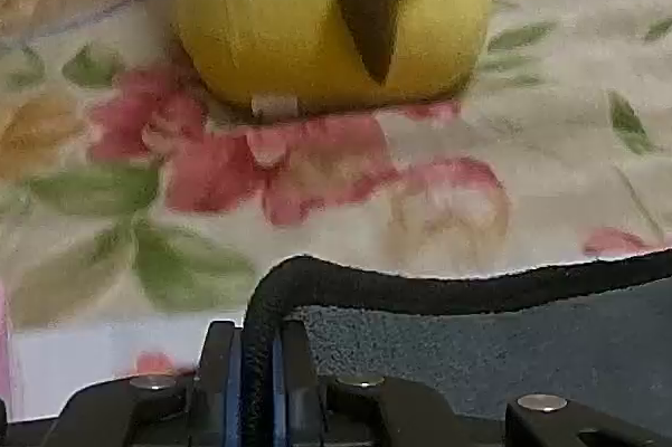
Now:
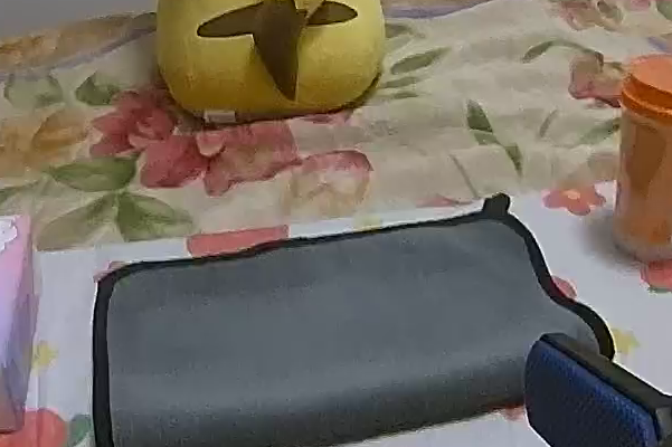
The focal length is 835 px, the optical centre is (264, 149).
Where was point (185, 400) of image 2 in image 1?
out of view
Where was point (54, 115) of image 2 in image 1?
[33, 101]
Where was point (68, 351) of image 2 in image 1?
out of view
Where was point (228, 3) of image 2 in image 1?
out of view
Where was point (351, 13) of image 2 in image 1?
out of view
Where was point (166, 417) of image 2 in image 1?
out of view
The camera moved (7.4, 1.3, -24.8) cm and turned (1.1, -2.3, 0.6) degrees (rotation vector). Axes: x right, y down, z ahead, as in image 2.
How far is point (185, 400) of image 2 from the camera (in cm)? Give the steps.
Match in image 1: out of view, so can't triangulate
Depth ≈ 44.0 cm
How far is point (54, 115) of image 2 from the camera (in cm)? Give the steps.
Match in image 1: (33, 101)
Lens distortion: too large to triangulate
Depth ≈ 88.3 cm
